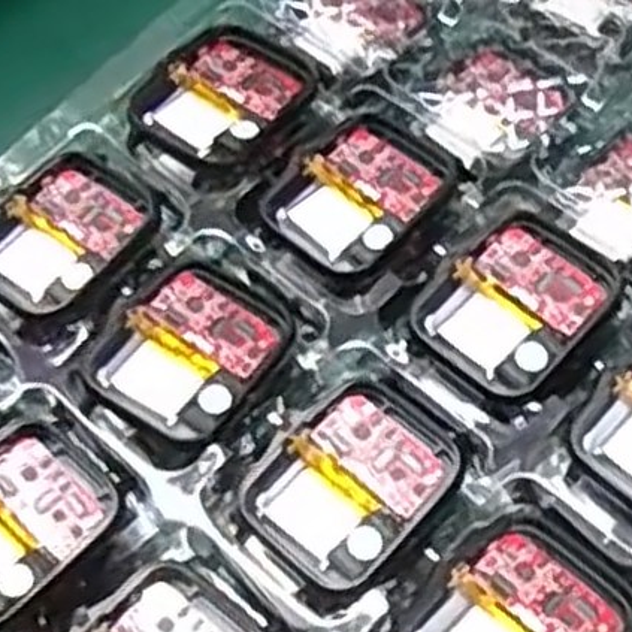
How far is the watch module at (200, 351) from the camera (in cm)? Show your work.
Endpoints: (268, 287), (129, 425)
True span ≈ 4.5 cm
Span in the image = √((268 − 129)² + (425 − 287)²) = 196 px
Focal length ≈ 1140 px
Distance from the camera = focal length × true span ÷ span in the image = 1140 × 4.5 ÷ 196 = 26.2 cm
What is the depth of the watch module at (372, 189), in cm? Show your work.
Endpoints: (407, 132), (309, 265)
True span ≈ 4.1 cm
Span in the image = √((407 − 309)² + (265 − 132)²) = 165 px
Distance from the camera = focal length × true span ÷ span in the image = 1140 × 4.1 ÷ 165 = 28.3 cm
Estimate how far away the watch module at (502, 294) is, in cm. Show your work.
Endpoints: (573, 238), (452, 368)
True span ≈ 4.1 cm
Span in the image = √((573 − 452)² + (368 − 238)²) = 178 px
Distance from the camera = focal length × true span ÷ span in the image = 1140 × 4.1 ÷ 178 = 26.3 cm
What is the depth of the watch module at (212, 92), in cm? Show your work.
Endpoints: (155, 66), (295, 133)
True span ≈ 4.1 cm
Span in the image = √((295 − 155)² + (133 − 66)²) = 155 px
Distance from the camera = focal length × true span ÷ span in the image = 1140 × 4.1 ÷ 155 = 30.2 cm
